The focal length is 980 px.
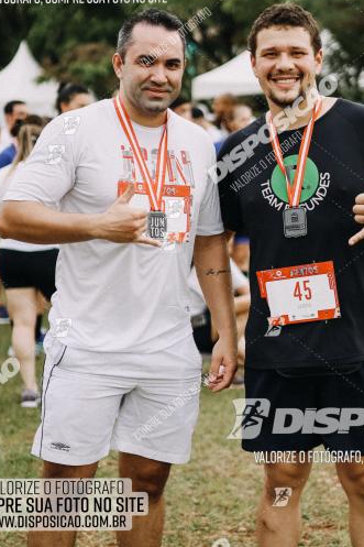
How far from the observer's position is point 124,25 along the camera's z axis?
335cm

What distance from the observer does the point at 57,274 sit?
348 centimetres

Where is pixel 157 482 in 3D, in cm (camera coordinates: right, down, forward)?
(-9, 75, 350)

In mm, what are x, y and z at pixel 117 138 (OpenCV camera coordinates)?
(-219, -457, 3311)

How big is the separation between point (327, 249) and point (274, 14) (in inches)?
32.4

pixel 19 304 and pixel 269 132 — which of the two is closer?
pixel 269 132

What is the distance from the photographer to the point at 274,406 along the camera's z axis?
3.39m

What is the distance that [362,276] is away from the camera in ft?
11.0

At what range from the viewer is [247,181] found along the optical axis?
136 inches

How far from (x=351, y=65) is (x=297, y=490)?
21.9m

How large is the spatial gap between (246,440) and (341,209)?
0.89 meters

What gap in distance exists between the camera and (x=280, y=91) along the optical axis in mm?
3286

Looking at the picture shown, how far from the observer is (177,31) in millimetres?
3384

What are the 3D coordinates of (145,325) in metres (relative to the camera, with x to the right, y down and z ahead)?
(-0.12, 0.18, 3.33)

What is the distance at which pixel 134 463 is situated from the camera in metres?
3.47

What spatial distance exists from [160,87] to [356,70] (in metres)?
22.3

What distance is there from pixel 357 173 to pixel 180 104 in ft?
23.9

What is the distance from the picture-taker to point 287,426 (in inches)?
132

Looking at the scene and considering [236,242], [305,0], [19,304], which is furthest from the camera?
[305,0]

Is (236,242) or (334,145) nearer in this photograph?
(334,145)

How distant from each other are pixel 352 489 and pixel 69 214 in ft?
4.56

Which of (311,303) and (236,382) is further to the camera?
(236,382)

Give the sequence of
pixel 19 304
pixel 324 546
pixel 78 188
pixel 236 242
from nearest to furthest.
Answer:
pixel 78 188, pixel 324 546, pixel 19 304, pixel 236 242
